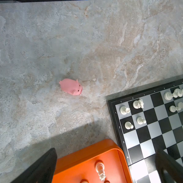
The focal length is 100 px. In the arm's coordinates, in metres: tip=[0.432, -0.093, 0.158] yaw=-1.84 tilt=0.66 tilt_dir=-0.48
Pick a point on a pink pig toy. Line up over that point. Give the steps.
Pink pig toy: pixel (71, 86)
Going straight down, the gripper lands at: (94, 130)
Gap right in the image ≈ -0.051 m
Gap up in the image ≈ 0.088 m
Image right, in the arm's axes = (cos(yaw), sin(yaw)) = (cos(-1.84), sin(-1.84)) = (-0.266, -0.964)
Image up, in the arm's axes = (-sin(yaw), cos(yaw)) = (0.964, -0.266)
Move = gap right × image right + gap up × image up = -0.051 × (-0.266, -0.964) + 0.088 × (0.964, -0.266) = (0.098, 0.026) m
New position = tip + move = (0.432, -0.093) + (0.098, 0.026) = (0.530, -0.067) m
Length of the move = √(0.098² + 0.026²) = 0.101 m
Already lined up (within 0.02 m)? 0.101 ≥ 0.02, so no
